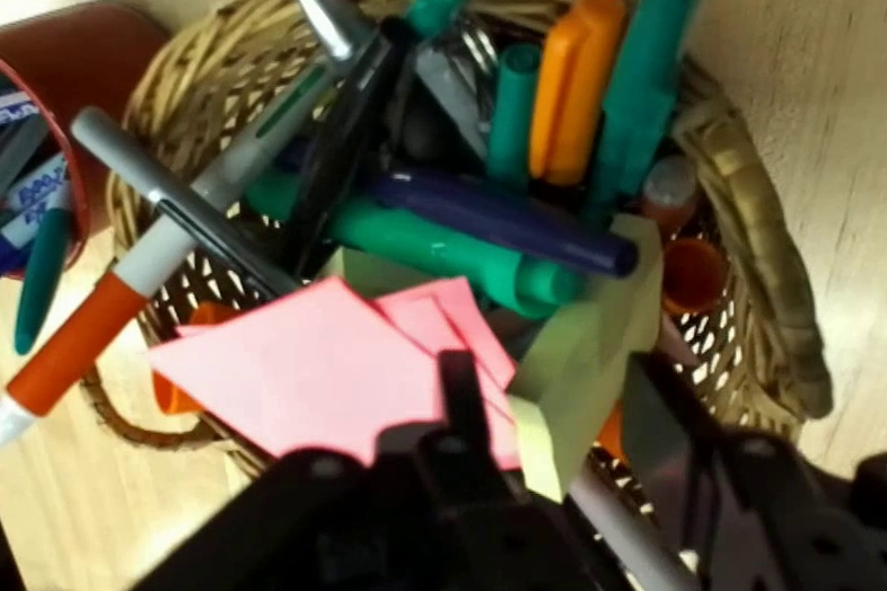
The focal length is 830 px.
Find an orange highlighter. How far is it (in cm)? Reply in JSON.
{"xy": [583, 37], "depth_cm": 13.4}
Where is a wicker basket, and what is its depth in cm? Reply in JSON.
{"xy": [243, 51], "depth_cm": 19.5}
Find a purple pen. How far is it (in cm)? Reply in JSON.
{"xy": [479, 212], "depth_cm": 16.3}
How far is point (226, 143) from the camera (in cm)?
23.1
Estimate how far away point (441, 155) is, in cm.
18.5
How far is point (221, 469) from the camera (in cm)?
45.6
